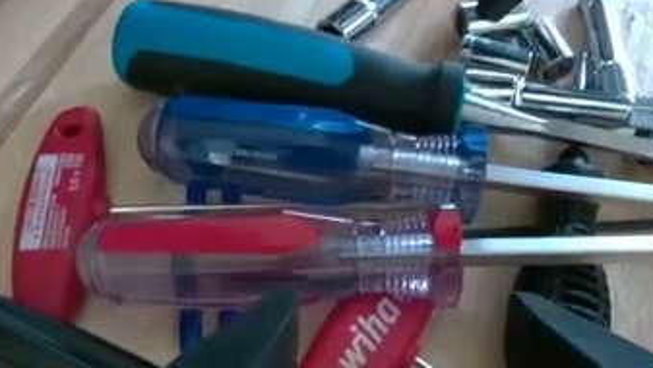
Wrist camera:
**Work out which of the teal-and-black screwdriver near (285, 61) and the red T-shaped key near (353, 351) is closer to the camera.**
the red T-shaped key

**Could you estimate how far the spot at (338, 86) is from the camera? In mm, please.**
205 mm

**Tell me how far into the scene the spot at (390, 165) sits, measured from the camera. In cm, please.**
18.8 cm

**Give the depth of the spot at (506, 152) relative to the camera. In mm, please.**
229 mm

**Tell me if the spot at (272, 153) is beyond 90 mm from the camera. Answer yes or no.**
yes

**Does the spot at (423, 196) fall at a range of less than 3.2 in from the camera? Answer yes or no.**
no

